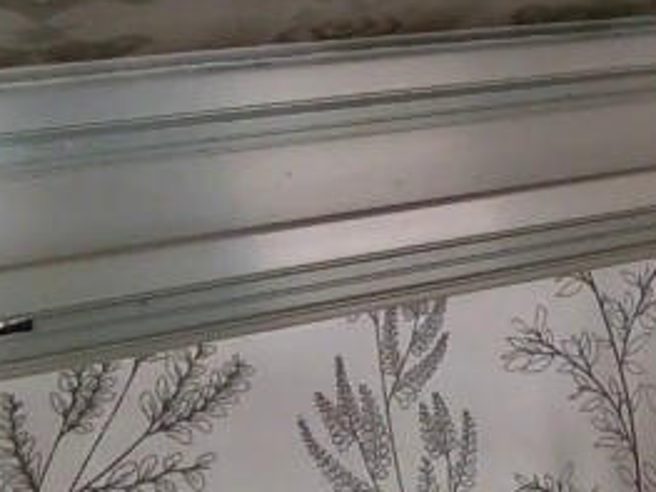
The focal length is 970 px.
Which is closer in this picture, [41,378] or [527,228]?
[41,378]

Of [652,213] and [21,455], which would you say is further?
[652,213]

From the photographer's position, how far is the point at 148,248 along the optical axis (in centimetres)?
18.5

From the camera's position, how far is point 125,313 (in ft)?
0.593

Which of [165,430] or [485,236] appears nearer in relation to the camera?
[165,430]

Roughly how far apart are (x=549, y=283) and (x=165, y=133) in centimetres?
8.6

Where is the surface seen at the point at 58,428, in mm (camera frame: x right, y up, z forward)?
(-47, -32, 172)

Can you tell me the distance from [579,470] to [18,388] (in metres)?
0.115

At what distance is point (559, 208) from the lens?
0.210 meters

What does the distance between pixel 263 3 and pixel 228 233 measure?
0.048 metres

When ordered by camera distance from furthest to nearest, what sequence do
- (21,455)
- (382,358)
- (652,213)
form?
(652,213), (382,358), (21,455)

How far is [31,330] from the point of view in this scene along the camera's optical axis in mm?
178

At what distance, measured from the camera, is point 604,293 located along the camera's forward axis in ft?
0.687

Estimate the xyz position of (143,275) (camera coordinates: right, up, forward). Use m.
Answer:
(-0.034, -0.006, 0.182)

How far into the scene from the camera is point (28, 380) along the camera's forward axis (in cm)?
17.2

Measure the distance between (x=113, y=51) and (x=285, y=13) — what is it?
0.123 ft

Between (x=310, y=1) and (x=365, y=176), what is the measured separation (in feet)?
0.123

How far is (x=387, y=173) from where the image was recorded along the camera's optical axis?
20.6 cm

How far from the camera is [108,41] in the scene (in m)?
0.206

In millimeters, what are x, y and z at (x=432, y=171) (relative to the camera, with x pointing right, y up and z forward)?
(22, 16, 207)

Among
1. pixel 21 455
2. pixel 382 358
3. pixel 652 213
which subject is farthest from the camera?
pixel 652 213

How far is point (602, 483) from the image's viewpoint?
205 mm

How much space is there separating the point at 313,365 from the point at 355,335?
0.010 m
